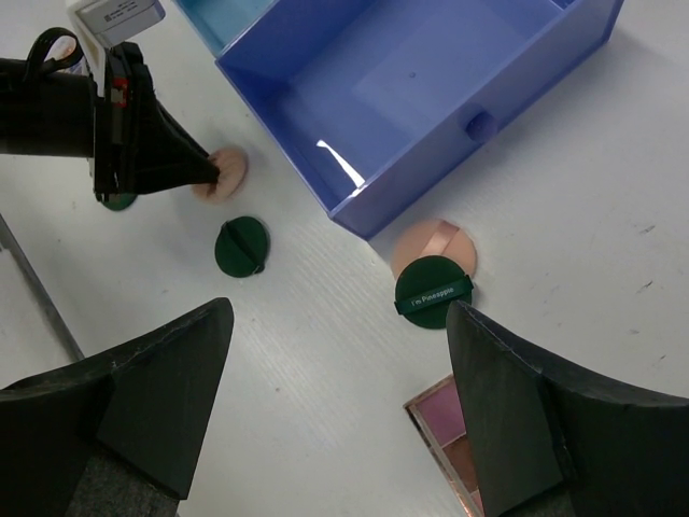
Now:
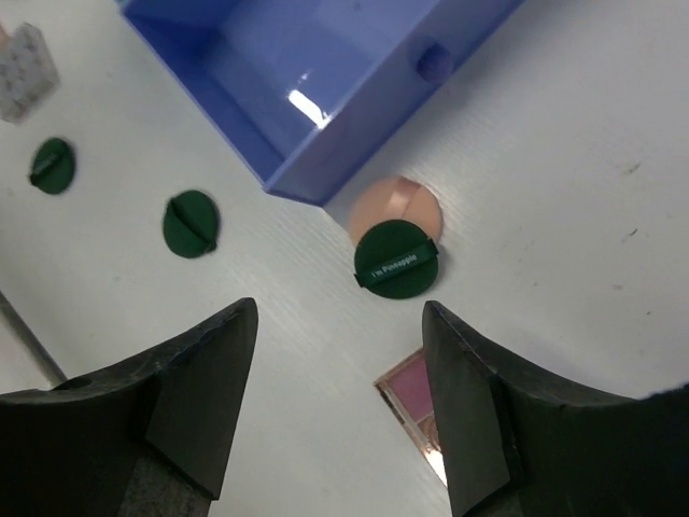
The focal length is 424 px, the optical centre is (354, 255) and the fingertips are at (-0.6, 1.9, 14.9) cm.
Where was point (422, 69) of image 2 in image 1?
[470, 130]
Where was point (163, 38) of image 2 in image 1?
[245, 86]
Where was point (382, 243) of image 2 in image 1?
[423, 276]
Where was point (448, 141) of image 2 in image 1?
[486, 193]
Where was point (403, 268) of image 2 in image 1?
[440, 299]
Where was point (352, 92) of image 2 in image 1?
[413, 144]
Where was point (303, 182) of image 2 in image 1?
[355, 217]
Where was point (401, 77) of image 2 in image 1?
[451, 135]
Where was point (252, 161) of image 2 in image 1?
[318, 192]
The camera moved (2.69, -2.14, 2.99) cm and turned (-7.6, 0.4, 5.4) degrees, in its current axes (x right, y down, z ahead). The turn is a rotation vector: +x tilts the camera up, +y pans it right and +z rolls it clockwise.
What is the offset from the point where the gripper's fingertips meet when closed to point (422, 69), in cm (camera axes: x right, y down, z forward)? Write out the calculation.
Match in image 1: (470, 130)
Lens distortion: small
Without the rotation = (470, 130) rotated by (7.6, -0.4, -5.4) degrees = (457, 55)
Shift in x = 457 - 422 = 35 px
Pixels from centre = 457 - 354 = 103 px
Depth = (focal length * move right - pixels from centre * move ahead) / shift = (424 * 2.69 - 103 * 2.99) / 35 = (1140.56 - 307.97) / 35 = 832.59 / 35 = 23.8 cm
Right of the camera = (x - centre x) * depth / focal length = (422 - 354) * 23.8 / 424 = 3.8 cm
Down from the camera = (y - centre y) * depth / focal length = (69 - 255) * 23.8 / 424 = -10.4 cm
From the fingertips = (right, down, depth) - fingertips = (3.8, -10.4, 23.8) - (-0.6, 1.9, 14.9) = (4.4, -12.3, 8.9) cm
Would closing now pinch that exact spot? no
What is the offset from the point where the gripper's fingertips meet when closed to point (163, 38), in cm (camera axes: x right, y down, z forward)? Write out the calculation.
Match in image 1: (245, 86)
Lens distortion: small
Without the rotation = (245, 86) rotated by (7.6, -0.4, -5.4) degrees = (216, 29)
Shift in x = 216 - 163 = 53 px
Pixels from centre = 216 - 354 = -138 px
Depth = (focal length * move right - pixels from centre * move ahead) / shift = (424 * 2.69 - (-138) * 2.99) / 53 = (1140.56 - (-412.62)) / 53 = 1553.18 / 53 = 29.3 cm
Right of the camera ≈ -13.3 cm
Down from the camera ≈ -15.3 cm
From the fingertips = (right, down, depth) - fingertips = (-13.3, -15.3, 29.3) - (-0.6, 1.9, 14.9) = (-12.7, -17.2, 14.4) cm
Would closing now pinch that exact spot? no
